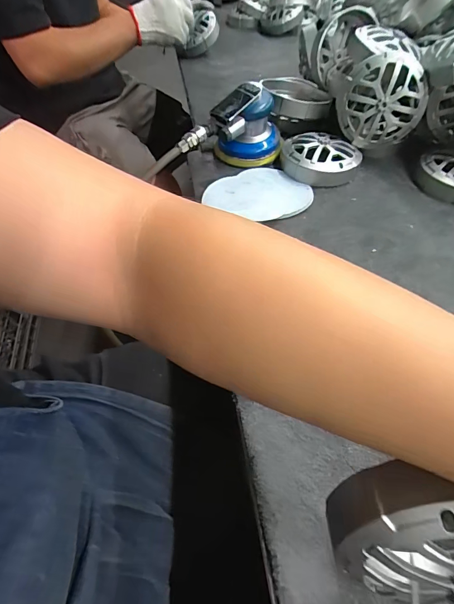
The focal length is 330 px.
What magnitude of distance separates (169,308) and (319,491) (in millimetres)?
191

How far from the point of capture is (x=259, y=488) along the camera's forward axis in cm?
25.6

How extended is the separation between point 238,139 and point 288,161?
84mm

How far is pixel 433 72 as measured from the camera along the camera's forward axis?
438mm

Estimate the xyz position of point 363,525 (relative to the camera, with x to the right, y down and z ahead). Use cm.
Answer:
(6.6, 10.8, 16.4)

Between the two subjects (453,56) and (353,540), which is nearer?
(353,540)

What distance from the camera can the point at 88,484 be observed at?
0.306m

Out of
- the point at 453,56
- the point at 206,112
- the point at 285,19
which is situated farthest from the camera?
the point at 285,19

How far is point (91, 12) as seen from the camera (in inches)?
30.95

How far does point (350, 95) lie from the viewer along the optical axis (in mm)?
471

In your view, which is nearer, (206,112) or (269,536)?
(269,536)

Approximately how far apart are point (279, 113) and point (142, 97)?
1.799ft

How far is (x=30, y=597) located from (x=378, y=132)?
2.059 ft

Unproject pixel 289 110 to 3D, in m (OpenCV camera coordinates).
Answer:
(0.097, -0.302, 0.523)

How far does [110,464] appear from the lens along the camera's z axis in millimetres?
340

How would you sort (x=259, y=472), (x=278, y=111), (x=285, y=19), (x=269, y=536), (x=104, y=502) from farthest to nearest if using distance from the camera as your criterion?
(x=285, y=19), (x=278, y=111), (x=104, y=502), (x=259, y=472), (x=269, y=536)

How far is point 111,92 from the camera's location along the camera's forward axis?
0.876 meters

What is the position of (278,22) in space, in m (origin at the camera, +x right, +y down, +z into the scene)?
(0.144, -0.794, 0.944)

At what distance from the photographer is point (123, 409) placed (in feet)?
1.275

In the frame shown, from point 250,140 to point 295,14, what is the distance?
684 mm

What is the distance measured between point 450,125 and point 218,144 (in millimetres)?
333

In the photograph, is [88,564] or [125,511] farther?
[125,511]

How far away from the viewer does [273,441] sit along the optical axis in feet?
0.912
